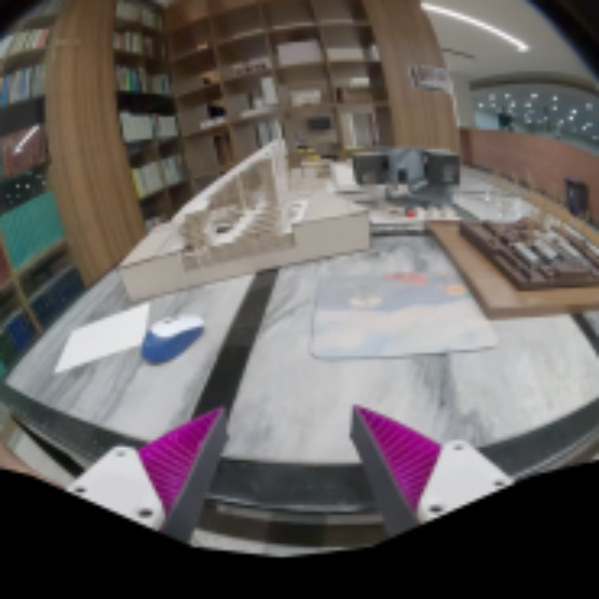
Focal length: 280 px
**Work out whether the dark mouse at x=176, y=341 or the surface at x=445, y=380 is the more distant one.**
the dark mouse at x=176, y=341

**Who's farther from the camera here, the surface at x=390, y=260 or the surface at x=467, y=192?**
the surface at x=467, y=192

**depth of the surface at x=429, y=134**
~7.6 ft

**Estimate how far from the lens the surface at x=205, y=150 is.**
~10.3 ft

